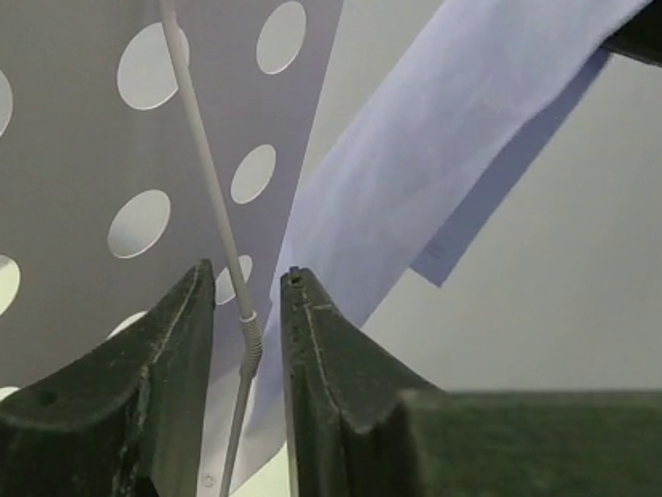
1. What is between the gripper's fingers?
A thin pale rod or cable
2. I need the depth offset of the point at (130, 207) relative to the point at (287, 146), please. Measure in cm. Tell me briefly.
-4.3 centimeters, approximately.
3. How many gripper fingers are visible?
There are two gripper fingers.
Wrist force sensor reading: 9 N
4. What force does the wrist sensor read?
9 N
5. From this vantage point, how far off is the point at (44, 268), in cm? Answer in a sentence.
It's 13.6 centimeters away.
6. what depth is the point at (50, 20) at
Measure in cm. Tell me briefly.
10.6 centimeters or so.
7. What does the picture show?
A dark two-fingered gripper is around a thin pale rod or cable, with a grey panel full of round holes and a hanging light-blue cloth behind it.
